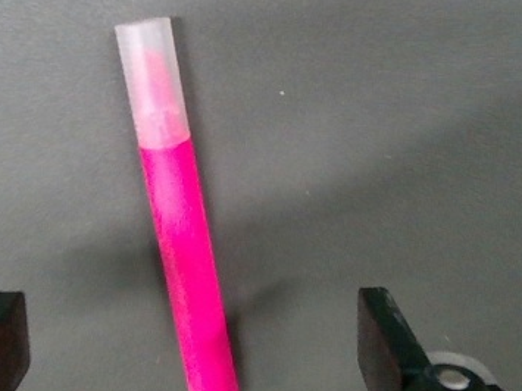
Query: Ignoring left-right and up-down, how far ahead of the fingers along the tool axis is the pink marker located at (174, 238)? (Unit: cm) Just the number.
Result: 0.8
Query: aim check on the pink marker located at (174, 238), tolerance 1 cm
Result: No
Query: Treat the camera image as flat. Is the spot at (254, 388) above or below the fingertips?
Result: Below
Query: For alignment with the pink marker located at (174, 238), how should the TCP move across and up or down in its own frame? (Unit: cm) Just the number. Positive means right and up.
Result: [-0.7, 2.4]
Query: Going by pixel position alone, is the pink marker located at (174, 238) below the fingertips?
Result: No
